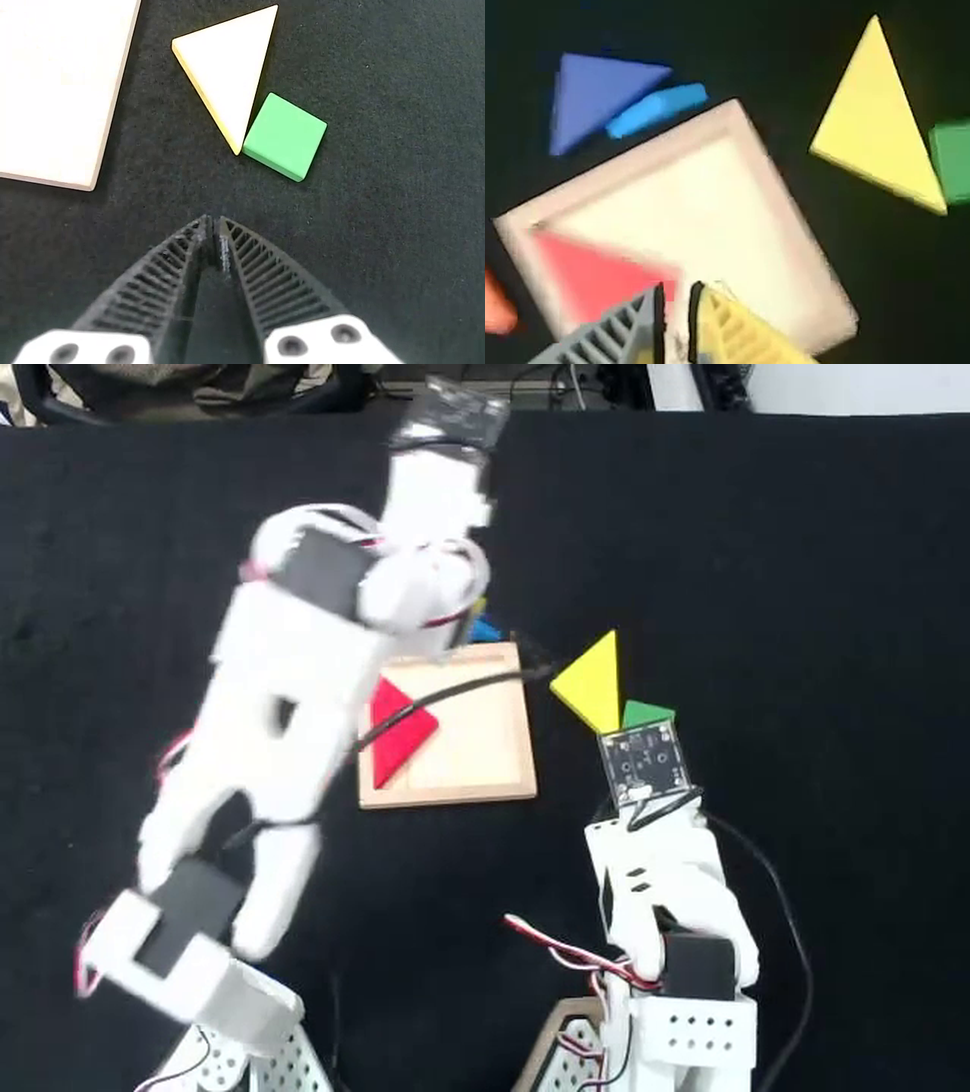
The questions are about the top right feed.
Prompt: Is it more than 13 centimetres from the camera to the dark blue triangle at 595,93?
Response: yes

Prompt: What's the straight distance from the dark blue triangle at 595,93 over to the spot at 780,173? (Unit: cm)
Response: 9.2 centimetres

Prompt: Can you tell me whether the spot at 854,323 or the spot at 574,345 is closer to the camera?
Response: the spot at 574,345

Prompt: If I'm looking through this camera, how far away is the spot at 490,63? (Unit: cm)
Response: 26.9 centimetres

Prompt: The spot at 600,361 or the spot at 780,173, which one's closer?
Response: the spot at 600,361

Prompt: Compute the norm of the vector from the spot at 854,323 to the spot at 574,345. (Unit: cm)
Response: 19.7 centimetres

Prompt: Can you tell how far the spot at 835,82 is from the camera? (Unit: cm)
Response: 28.0 centimetres

